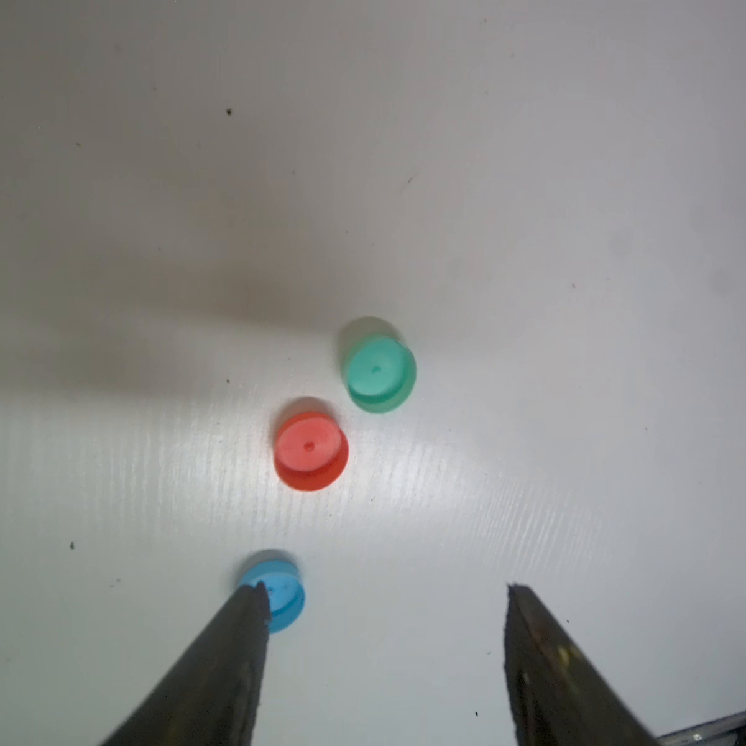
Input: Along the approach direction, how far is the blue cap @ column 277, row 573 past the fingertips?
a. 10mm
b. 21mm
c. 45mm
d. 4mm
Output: c.
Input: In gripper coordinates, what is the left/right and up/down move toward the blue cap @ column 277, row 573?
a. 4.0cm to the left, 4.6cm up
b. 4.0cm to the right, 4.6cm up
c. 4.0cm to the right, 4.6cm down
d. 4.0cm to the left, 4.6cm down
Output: d.
